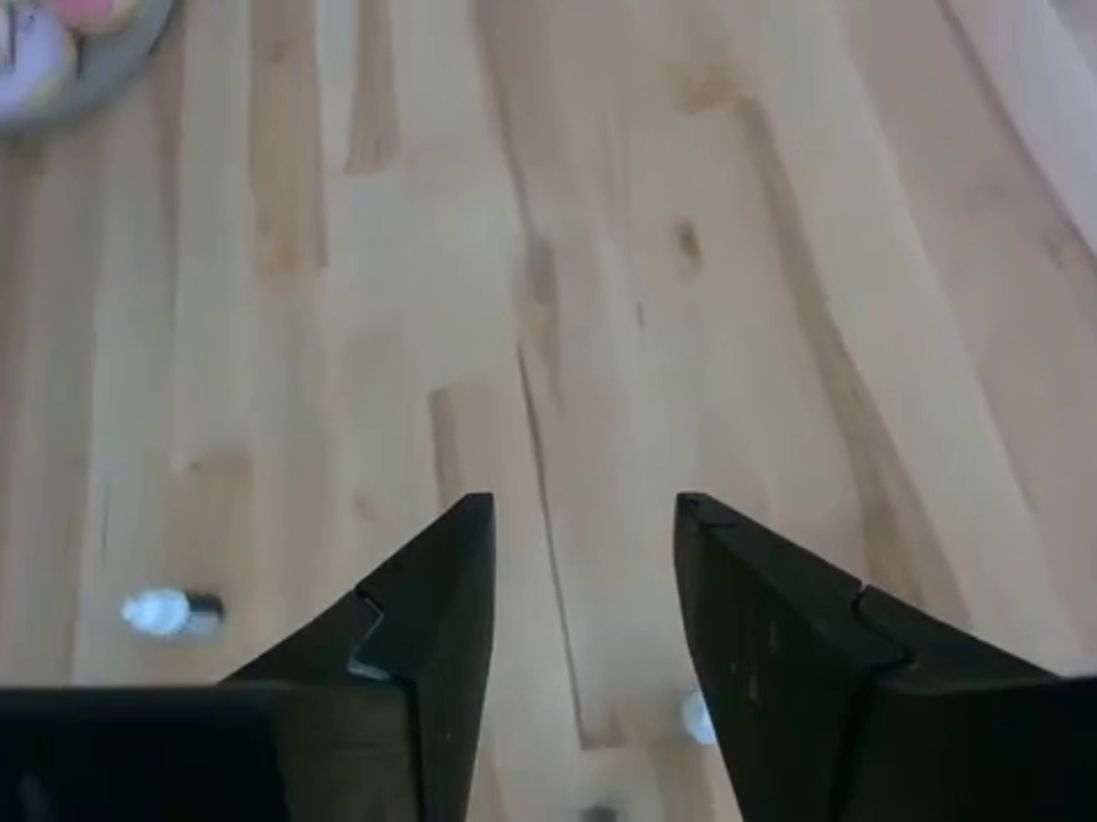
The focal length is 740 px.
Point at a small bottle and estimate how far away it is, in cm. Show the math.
Pixel: (170, 613)
Edges: (122, 614), (222, 614)
Span in the image = 222 - 122 = 100 px
Actual span ≈ 4.2 cm
Distance = focal length * actual span / span in the image = 740 * 4.2 / 100 = 31.1 cm
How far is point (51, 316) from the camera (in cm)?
40.1
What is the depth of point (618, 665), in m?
0.281
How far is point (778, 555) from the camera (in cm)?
8.5
